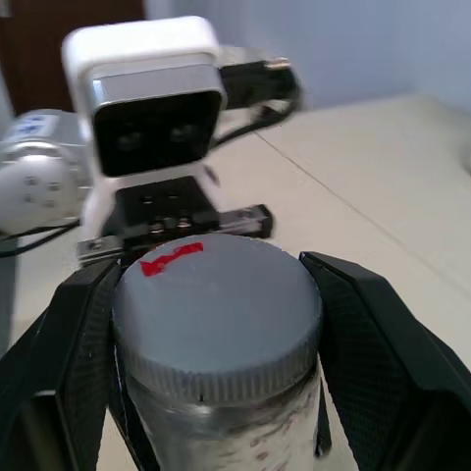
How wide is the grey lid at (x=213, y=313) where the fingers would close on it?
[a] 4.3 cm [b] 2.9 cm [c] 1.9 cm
[a] 4.3 cm

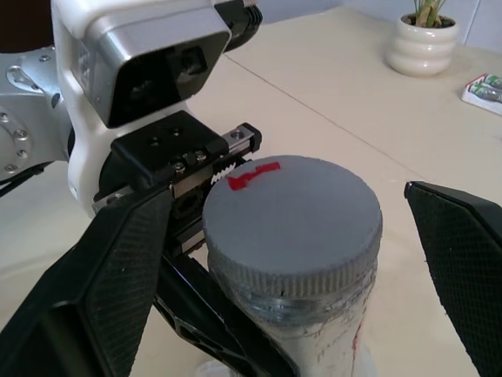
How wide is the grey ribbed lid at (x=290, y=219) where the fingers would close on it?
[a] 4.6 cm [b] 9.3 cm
[a] 4.6 cm

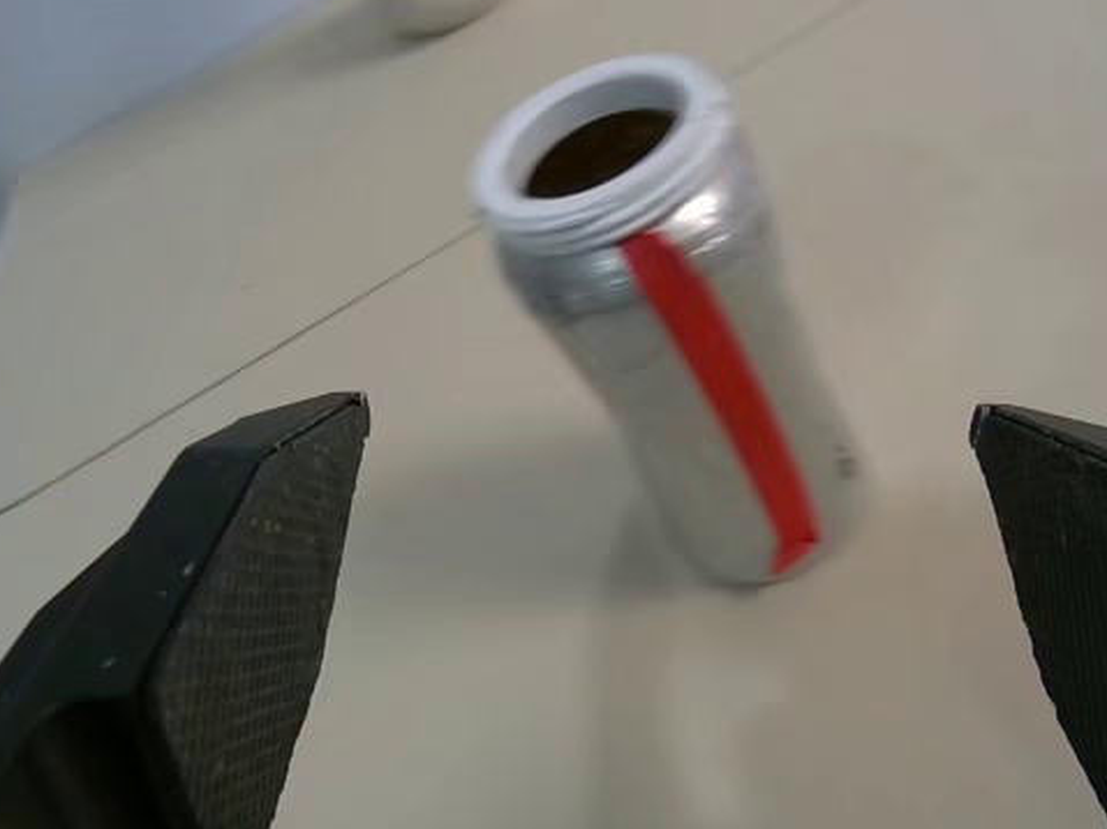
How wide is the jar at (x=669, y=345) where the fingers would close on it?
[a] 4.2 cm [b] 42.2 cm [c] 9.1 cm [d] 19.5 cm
[a] 4.2 cm

